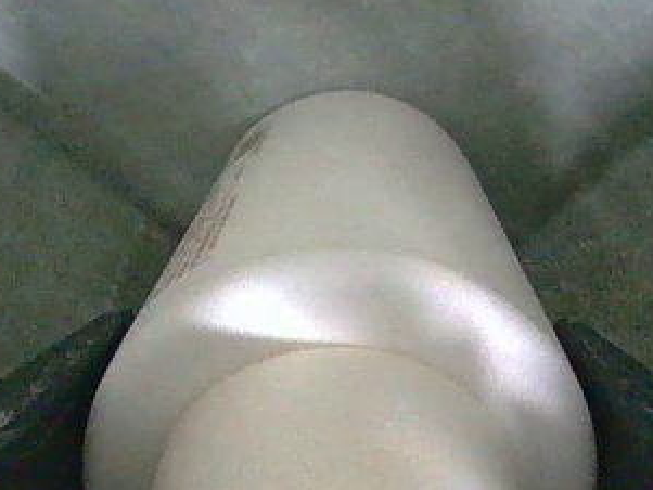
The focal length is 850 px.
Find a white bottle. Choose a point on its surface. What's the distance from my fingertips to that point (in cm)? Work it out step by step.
Where the fingertips would meet: at (336, 336), depth: about 14.9 cm
White bottle: at (341, 447), depth: about 8.2 cm
Forward = object depth - fingertip depth = 8.2 - 14.9 = -6.7 cm
Right of the fingertips: about 0.1 cm
Down from the fingertips: about 0.3 cm
Total distance = sqrt(forward^2 + right^2 + down^2) = sqrt((-6.7)^2 + 0.1^2 + 0.3^2) = 6.7 cm
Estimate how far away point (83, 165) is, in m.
0.206
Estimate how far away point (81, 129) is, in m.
0.207
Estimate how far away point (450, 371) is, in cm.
10.0
